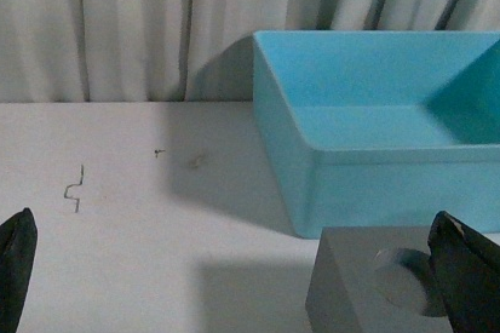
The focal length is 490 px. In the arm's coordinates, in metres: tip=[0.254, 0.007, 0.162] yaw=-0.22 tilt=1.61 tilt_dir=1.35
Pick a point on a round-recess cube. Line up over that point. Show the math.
Round-recess cube: at (385, 327)
Where the gripper would land: below the picture
Error right in the picture ~ 0.106 m
Error up in the picture ~ 0.092 m
Picture right, in the arm's axes = (cos(yaw), sin(yaw)) = (cos(-0.22), sin(-0.22)) = (0.976, -0.218)
Picture up, in the arm's axes = (-sin(yaw), cos(yaw)) = (0.218, 0.976)
Move = error right * picture right + error up * picture up = 0.106 * (0.976, -0.218) + 0.092 * (0.218, 0.976) = (0.124, 0.067) m
Goal = tip + move = (0.254, 0.007) + (0.124, 0.067) = (0.378, 0.074) m
Length of the move = sqrt(0.124**2 + 0.067**2) = 0.141 m
Already lined up (within 0.02 m)? 0.141 >= 0.02, so no
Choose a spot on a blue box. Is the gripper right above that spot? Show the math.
Blue box: at (397, 168)
Where the gripper would land: below the picture
Error right in the picture ~ 0.165 m
Error up in the picture ~ 0.228 m
Picture right, in the arm's axes = (cos(yaw), sin(yaw)) = (cos(-0.22), sin(-0.22)) = (0.976, -0.218)
Picture up, in the arm's axes = (-sin(yaw), cos(yaw)) = (0.218, 0.976)
Move = error right * picture right + error up * picture up = 0.165 * (0.976, -0.218) + 0.228 * (0.218, 0.976) = (0.211, 0.187) m
Goal = tip + move = (0.254, 0.007) + (0.211, 0.187) = (0.465, 0.194) m
Length of the move = sqrt(0.211**2 + 0.187**2) = 0.282 m
Lined up (within 0.02 m)? 0.282 >= 0.02, so no
